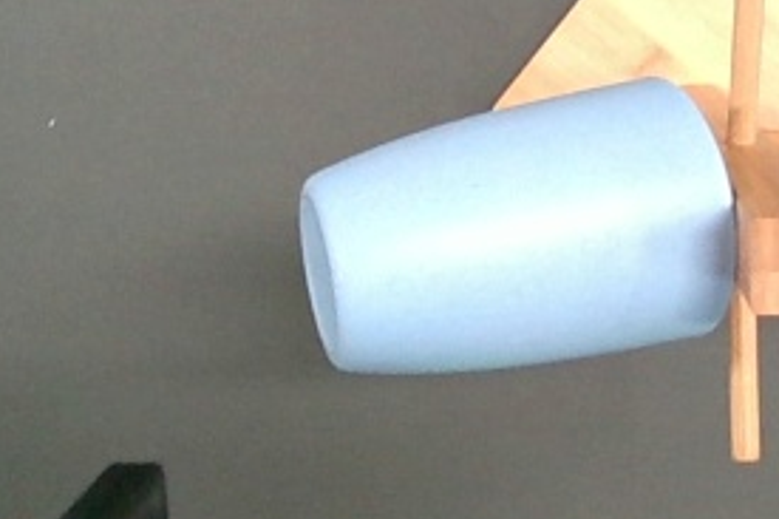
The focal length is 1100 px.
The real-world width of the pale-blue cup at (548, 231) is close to 7.1 cm.
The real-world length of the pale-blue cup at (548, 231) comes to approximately 11.5 cm.
